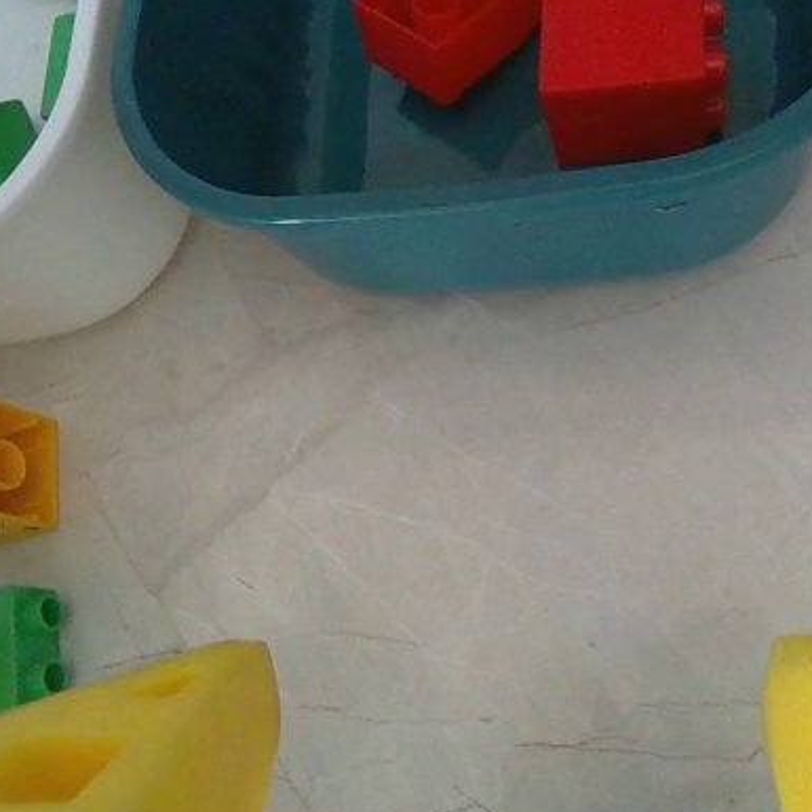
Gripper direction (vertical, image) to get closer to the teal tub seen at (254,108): up.
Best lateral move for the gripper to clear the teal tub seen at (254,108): right.
